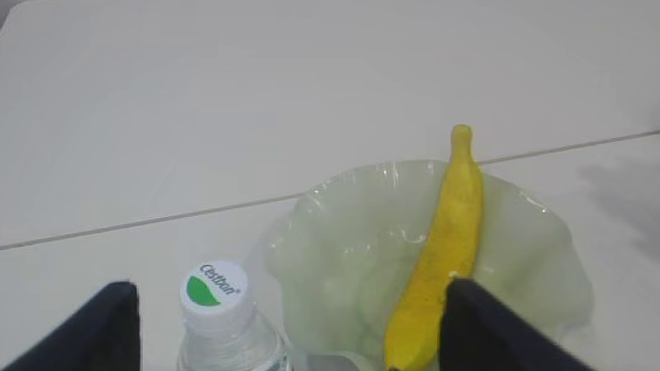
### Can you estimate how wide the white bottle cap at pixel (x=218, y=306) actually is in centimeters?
About 2.9 centimetres.

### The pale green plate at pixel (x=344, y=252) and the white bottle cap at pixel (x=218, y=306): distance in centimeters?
About 25.2 centimetres.

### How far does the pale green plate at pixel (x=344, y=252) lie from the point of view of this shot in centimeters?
About 49.1 centimetres.

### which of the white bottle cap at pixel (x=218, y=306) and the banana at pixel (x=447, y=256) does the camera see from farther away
The banana.

